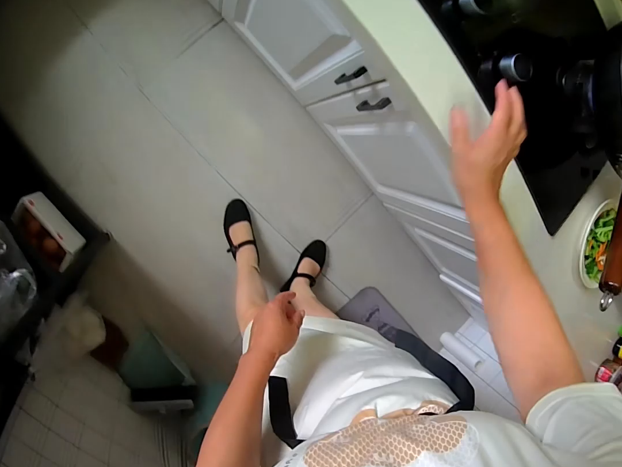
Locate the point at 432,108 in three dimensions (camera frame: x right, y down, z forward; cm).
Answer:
(14.5, -16.0, 40.6)

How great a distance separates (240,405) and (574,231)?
2.149 feet

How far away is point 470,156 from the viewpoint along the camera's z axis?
34.4 centimetres

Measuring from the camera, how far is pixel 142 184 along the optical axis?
1.002 meters

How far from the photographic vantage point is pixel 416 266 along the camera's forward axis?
1301 millimetres

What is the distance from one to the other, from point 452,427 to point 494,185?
0.250 meters

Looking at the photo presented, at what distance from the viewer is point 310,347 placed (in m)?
0.616

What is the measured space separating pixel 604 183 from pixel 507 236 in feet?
1.391

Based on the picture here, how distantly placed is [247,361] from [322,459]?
22.5cm

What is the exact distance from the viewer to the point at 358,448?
24.6 centimetres

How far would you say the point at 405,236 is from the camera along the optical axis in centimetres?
125.1

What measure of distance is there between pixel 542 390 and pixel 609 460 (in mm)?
147

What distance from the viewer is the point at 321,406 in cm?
42.1

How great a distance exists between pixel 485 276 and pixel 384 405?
18.0 cm

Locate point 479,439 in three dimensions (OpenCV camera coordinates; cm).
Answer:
(12.0, 15.5, 21.2)

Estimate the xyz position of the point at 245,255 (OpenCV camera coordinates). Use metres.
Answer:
(-0.198, 0.063, 1.059)

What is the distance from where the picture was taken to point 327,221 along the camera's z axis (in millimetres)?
1200

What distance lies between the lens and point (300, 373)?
0.555 meters
